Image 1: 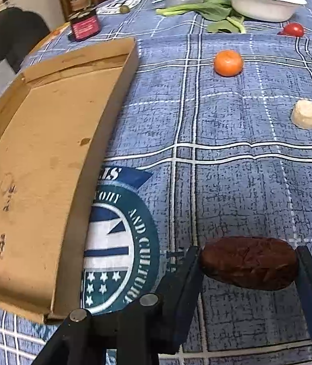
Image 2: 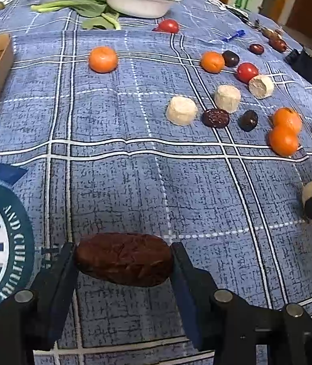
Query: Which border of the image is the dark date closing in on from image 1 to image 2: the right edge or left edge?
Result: left edge
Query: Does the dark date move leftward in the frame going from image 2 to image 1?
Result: no
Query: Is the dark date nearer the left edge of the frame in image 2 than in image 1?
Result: yes
